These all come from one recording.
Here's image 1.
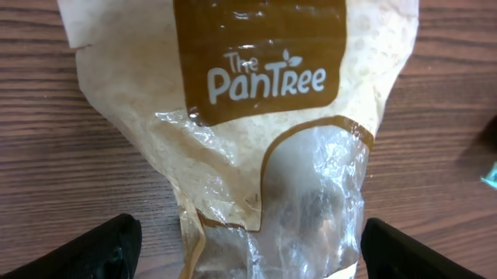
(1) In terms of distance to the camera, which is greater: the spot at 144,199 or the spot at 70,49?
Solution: The spot at 144,199
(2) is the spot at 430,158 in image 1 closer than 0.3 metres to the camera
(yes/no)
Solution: Yes
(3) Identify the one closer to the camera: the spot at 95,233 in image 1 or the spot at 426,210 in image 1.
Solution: The spot at 95,233 in image 1
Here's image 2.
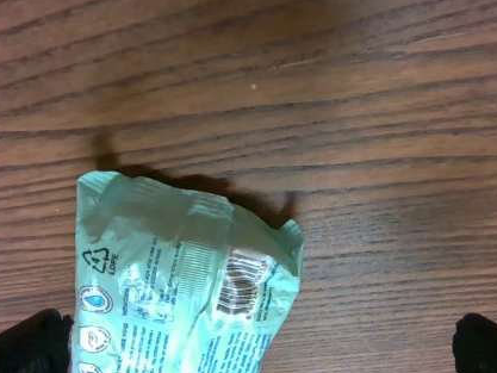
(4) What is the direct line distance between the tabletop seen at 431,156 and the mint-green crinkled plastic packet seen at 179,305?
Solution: 0.100 metres
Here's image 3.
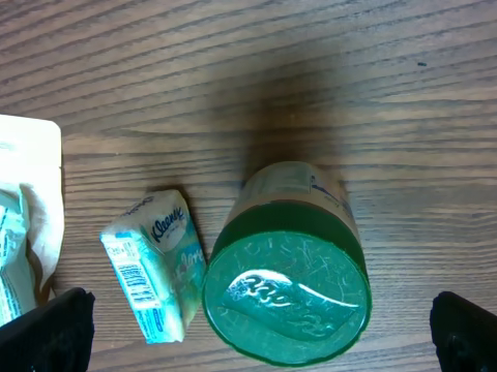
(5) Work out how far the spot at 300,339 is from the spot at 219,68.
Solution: 0.138 metres
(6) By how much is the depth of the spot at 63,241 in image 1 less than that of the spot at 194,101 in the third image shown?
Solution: 0.040 metres
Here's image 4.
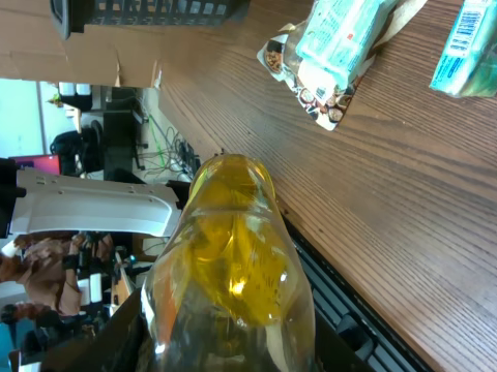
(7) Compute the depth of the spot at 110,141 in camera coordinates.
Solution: 3.423 metres
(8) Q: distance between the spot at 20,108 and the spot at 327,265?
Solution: 3.723 metres
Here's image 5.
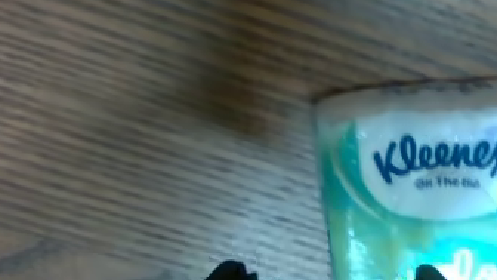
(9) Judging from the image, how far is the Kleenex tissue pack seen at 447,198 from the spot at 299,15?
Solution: 0.054 metres
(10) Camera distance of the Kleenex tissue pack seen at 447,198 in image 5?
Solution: 0.098 metres
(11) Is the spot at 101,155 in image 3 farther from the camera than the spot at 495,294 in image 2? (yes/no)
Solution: Yes
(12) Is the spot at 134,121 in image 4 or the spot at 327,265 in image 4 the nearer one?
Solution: The spot at 327,265 in image 4
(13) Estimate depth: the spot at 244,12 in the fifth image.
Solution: 0.114 metres
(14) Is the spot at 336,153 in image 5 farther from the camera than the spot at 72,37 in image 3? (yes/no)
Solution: No
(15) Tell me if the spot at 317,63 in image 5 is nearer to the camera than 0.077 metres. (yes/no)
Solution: No
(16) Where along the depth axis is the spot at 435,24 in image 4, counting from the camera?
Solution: 0.311 metres
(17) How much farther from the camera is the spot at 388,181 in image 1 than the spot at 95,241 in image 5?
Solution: 0.030 metres
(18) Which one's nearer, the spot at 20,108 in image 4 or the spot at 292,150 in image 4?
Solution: The spot at 292,150 in image 4
